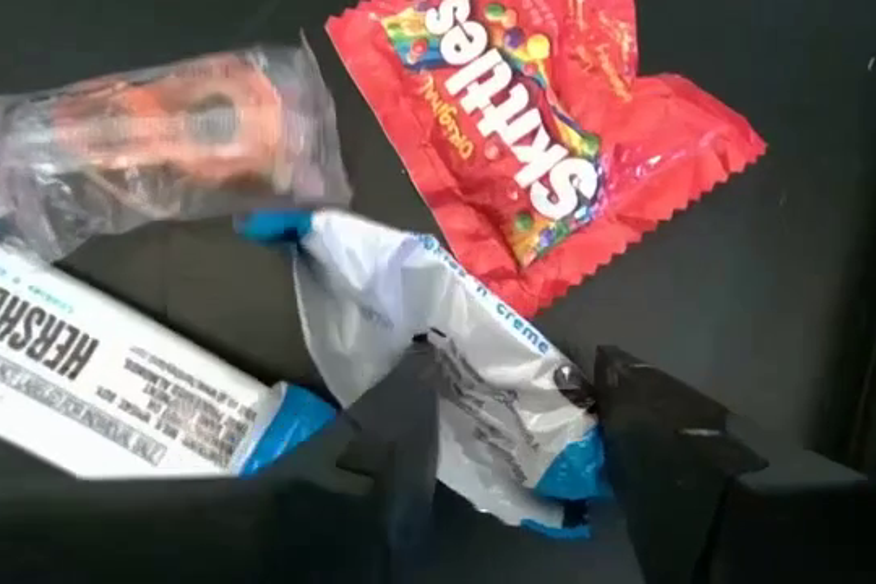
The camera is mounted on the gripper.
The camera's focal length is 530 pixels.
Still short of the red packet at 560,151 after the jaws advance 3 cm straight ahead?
No.
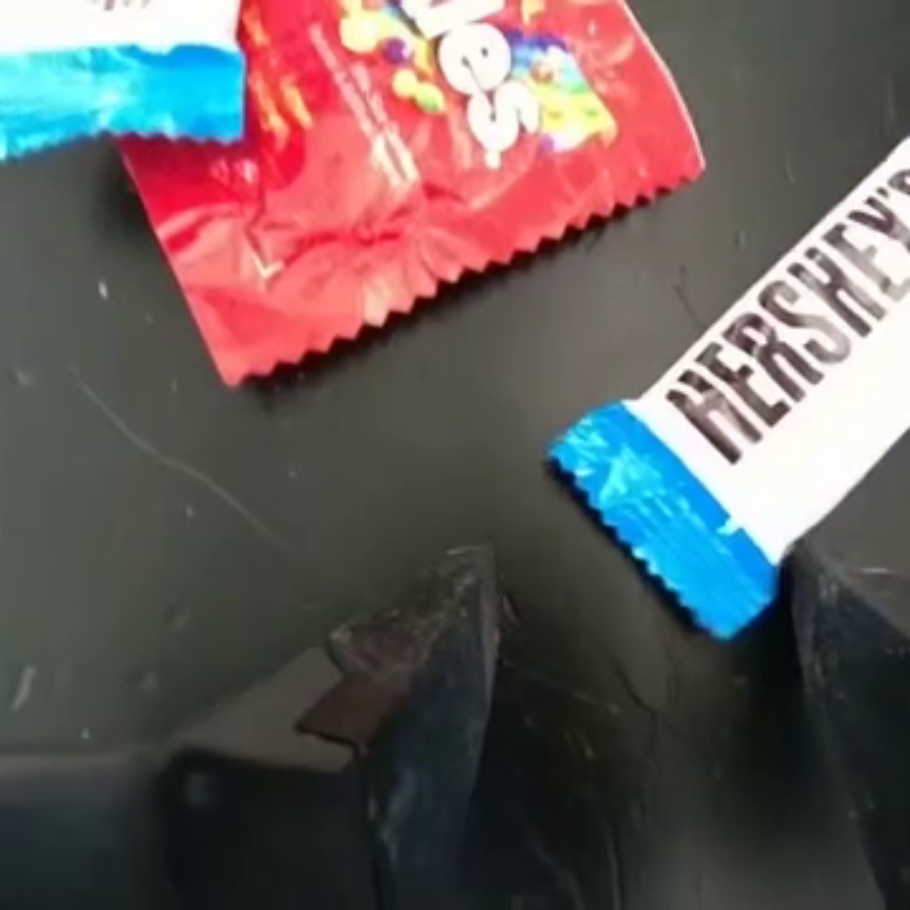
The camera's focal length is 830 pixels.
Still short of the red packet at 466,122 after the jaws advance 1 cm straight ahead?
Yes.
